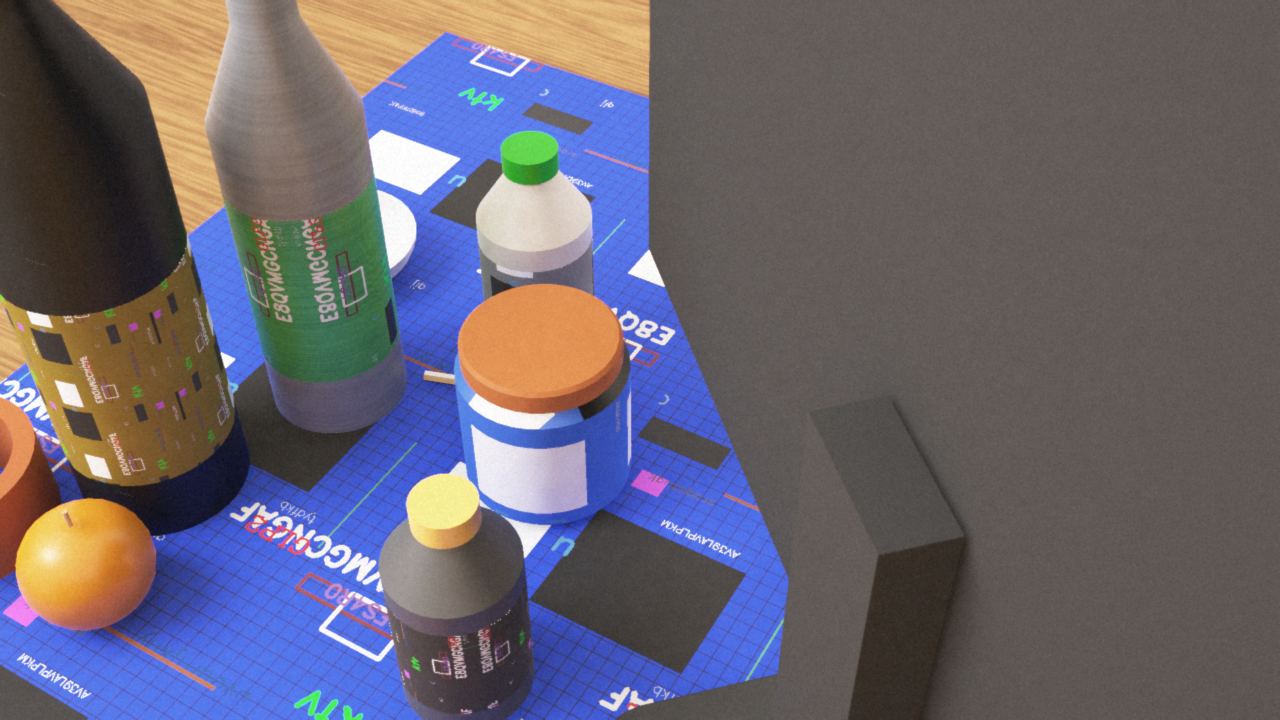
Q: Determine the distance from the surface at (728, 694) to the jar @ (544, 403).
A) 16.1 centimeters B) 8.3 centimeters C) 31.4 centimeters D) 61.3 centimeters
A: A)
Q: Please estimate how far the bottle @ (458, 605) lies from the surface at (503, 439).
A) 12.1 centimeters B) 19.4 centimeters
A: A)
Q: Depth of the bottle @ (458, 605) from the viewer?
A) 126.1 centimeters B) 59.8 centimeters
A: B)
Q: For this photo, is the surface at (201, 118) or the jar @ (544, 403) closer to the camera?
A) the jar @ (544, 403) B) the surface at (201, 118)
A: A)
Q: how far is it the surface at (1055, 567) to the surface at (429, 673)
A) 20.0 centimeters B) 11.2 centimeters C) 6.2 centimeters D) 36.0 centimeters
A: D)
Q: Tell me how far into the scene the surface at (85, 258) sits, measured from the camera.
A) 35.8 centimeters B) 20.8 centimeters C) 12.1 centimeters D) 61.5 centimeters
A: D)
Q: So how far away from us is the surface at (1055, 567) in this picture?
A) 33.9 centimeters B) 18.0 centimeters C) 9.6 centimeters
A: A)
